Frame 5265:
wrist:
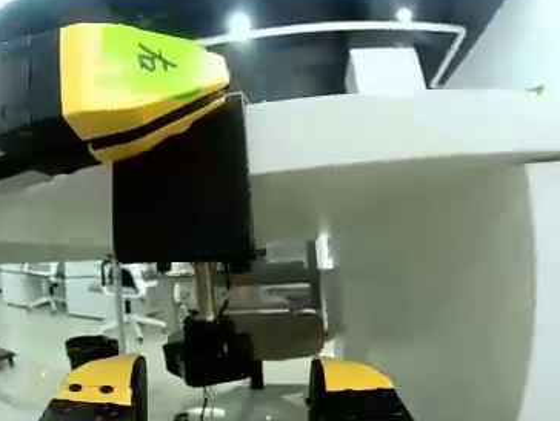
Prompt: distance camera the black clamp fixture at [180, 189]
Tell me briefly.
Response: I'd say 103 mm.

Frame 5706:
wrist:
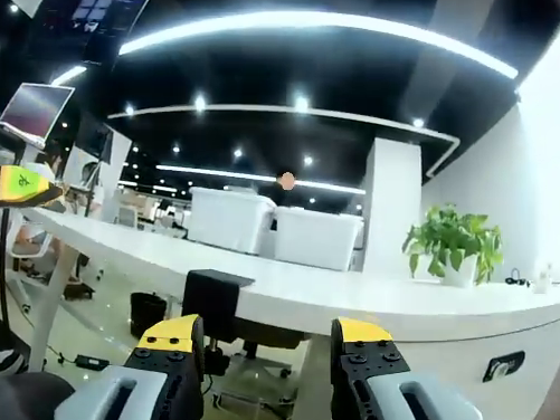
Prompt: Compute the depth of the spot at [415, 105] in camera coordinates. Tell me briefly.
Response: 2562 mm or so.

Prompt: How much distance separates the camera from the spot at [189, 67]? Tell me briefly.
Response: 2605 mm or so.

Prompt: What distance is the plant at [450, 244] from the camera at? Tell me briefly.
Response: I'd estimate 675 mm.

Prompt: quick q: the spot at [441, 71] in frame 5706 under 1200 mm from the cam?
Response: no

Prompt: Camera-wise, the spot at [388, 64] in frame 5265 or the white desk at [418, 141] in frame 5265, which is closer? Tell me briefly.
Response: I'd say the white desk at [418, 141] in frame 5265.

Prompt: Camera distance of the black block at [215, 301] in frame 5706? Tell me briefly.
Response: Roughly 185 mm.

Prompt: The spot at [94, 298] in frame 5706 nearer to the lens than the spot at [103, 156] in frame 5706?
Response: yes

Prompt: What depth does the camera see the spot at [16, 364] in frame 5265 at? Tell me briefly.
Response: Close to 1238 mm.

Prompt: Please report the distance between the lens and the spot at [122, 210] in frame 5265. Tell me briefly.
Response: About 105 mm from the camera.

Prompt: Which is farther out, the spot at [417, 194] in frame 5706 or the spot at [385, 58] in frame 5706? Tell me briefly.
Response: The spot at [417, 194] in frame 5706 is further away.

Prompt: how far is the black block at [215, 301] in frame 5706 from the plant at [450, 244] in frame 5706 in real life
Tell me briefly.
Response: Approximately 822 mm.

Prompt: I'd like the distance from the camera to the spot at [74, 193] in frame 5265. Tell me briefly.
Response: Around 116 mm.

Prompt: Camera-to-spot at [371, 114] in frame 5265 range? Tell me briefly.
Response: About 104 mm from the camera.

